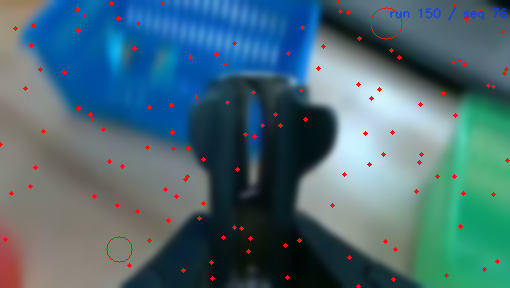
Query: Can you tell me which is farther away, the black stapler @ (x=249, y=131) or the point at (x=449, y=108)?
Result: point at (x=449, y=108)
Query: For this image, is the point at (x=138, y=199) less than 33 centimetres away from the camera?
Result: Yes
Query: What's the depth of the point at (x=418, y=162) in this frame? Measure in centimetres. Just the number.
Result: 28.2
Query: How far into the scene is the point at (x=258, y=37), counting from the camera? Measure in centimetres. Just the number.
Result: 29.2
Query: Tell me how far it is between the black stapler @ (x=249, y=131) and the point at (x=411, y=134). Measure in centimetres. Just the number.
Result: 23.7
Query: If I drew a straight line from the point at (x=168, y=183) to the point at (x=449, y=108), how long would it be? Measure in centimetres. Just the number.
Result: 22.8
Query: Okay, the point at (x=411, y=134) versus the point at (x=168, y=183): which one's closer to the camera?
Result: point at (x=168, y=183)
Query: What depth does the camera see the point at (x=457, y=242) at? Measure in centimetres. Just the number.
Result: 24.7
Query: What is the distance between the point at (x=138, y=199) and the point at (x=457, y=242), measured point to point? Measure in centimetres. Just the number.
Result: 19.1
